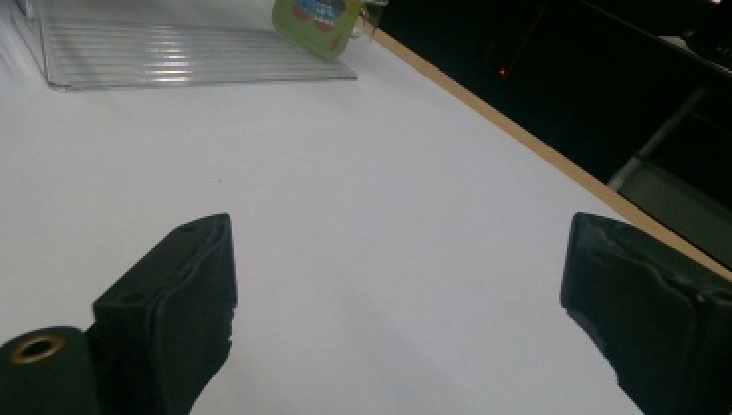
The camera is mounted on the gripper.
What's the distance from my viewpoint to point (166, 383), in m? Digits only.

0.063

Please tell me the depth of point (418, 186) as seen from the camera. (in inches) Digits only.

12.3

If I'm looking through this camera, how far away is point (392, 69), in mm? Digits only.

471

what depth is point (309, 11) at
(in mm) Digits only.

379

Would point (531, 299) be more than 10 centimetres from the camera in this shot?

yep

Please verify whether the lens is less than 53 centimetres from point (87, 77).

yep

